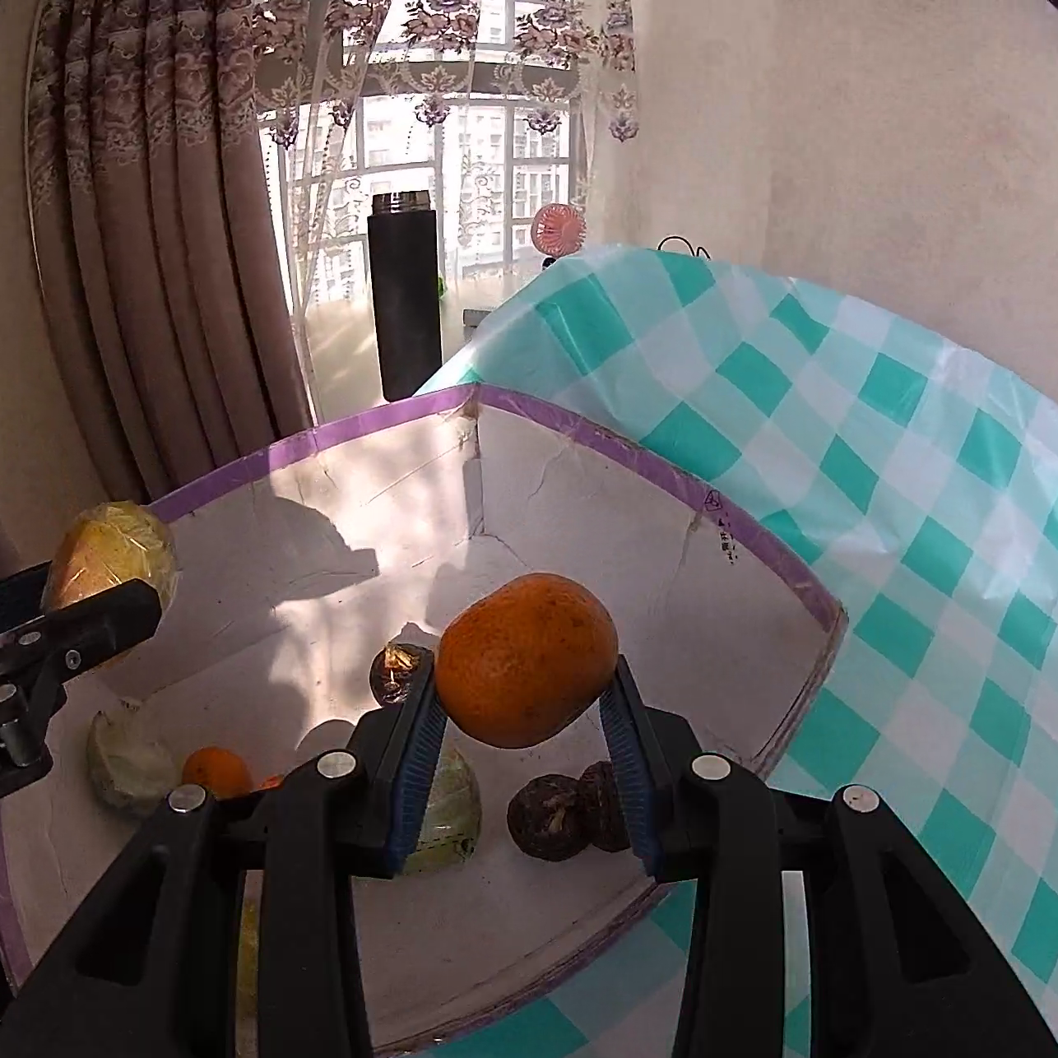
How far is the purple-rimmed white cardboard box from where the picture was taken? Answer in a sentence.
The depth is 20.4 cm.
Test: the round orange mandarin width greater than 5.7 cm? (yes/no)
no
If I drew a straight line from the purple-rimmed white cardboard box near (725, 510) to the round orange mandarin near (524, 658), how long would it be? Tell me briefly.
14.1 cm
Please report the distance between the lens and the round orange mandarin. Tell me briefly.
Roughly 9.8 cm from the viewpoint.
